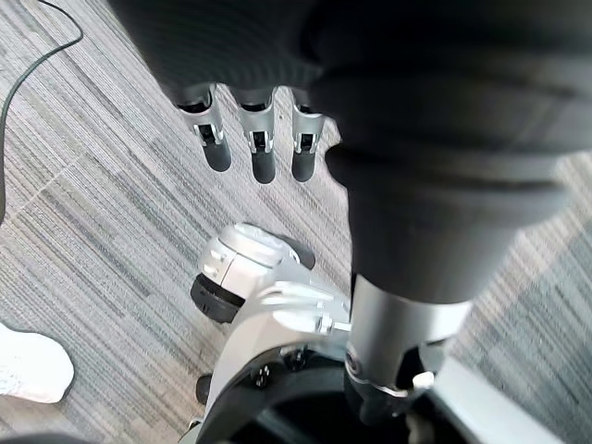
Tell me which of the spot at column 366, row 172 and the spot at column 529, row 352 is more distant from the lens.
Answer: the spot at column 529, row 352
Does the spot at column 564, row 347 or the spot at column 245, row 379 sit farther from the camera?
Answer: the spot at column 564, row 347
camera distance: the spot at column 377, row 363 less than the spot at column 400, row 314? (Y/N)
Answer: N
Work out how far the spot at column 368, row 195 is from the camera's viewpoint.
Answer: 73 millimeters
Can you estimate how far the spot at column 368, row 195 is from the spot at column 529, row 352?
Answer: 913 millimeters
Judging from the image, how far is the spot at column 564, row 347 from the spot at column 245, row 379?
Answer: 931 millimeters
